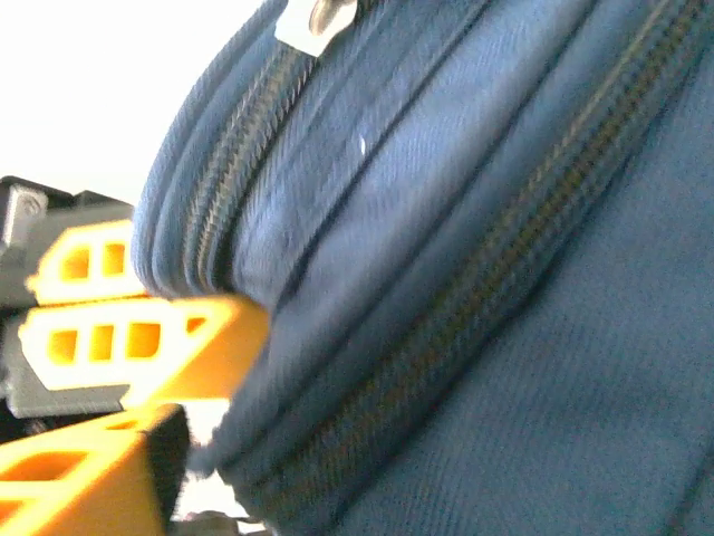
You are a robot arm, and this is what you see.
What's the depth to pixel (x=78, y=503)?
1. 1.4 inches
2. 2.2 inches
2
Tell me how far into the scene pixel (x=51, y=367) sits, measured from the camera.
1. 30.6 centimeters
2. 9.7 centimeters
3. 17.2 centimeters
2
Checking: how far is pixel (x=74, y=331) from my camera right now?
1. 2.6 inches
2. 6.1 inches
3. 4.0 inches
3
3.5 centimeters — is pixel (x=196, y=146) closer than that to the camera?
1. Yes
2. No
2
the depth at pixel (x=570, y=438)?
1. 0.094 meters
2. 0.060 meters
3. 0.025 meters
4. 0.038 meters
2
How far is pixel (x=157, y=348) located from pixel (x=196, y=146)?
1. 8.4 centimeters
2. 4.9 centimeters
2
